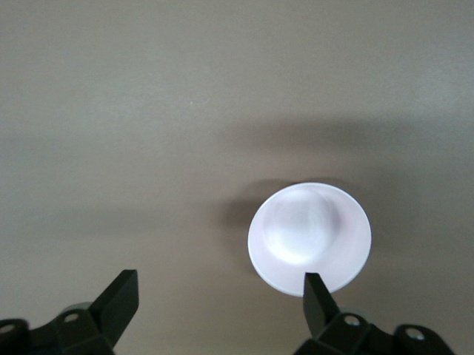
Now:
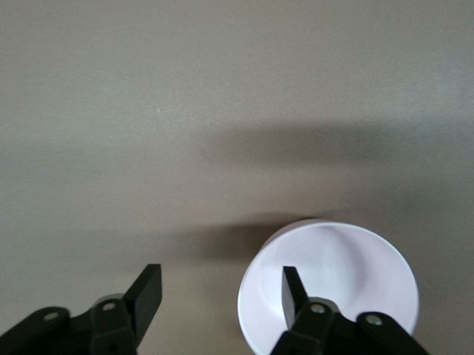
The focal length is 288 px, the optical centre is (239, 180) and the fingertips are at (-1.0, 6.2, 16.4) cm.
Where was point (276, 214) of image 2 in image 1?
[275, 180]
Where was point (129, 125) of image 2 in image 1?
[169, 114]
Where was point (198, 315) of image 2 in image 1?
[213, 258]
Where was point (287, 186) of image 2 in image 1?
[284, 161]
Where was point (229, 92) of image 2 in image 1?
[243, 90]
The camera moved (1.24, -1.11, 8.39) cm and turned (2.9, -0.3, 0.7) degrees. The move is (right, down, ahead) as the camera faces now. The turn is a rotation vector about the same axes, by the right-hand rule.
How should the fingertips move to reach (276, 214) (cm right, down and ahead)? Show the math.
Same point in image 1: (275, 180)
Lens distortion: small
With the camera's turn undone = (275, 180) rotated by (-2.9, 0.3, -0.7) degrees = (277, 194)
Shift in y = 194 − 214 = -20 px
Pixels from centre = 194 − 180 = 14 px
Depth = (focal length × move down − pixels from centre × move ahead) / shift = (288 × (-1.11) − 14 × 8.39) / (-20) = (-319.68 − 117.46) / (-20) = -437.14 / (-20) = 21.9 cm
Right of the camera = (x − centre x) × depth / focal length = (276 − 239) × 21.9 / 288 = 2.8 cm
Down from the camera = (y − centre y) × depth / focal length = (214 − 180) × 21.9 / 288 = 2.6 cm
Offset = (right, down, depth) − fingertips = (2.8, 2.6, 21.9) − (-1.0, 6.2, 16.4) = (3.8, -3.6, 5.5) cm
Between the fingers? no
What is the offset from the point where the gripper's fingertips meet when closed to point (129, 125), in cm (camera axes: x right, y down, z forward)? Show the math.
Same point in image 1: (169, 114)
Lens distortion: small
With the camera's turn undone = (169, 114) rotated by (-2.9, 0.3, -0.7) degrees = (171, 130)
Shift in x = 171 − 129 = 42 px
Pixels from centre = 171 − 239 = -68 px
Depth = (focal length × move right − pixels from centre × move ahead) / shift = (288 × 1.24 − (-68) × 8.39) / 42 = (357.12 − (-570.52)) / 42 = 927.64 / 42 = 22.1 cm
Right of the camera = (x − centre x) × depth / focal length = (129 − 239) × 22.1 / 288 = -8.4 cm
Down from the camera = (y − centre y) × depth / focal length = (125 − 180) × 22.1 / 288 = -4.2 cm
Offset = (right, down, depth) − fingertips = (-8.4, -4.2, 22.1) − (-1.0, 6.2, 16.4) = (-7.4, -10.4, 5.7) cm
Between the fingers? no
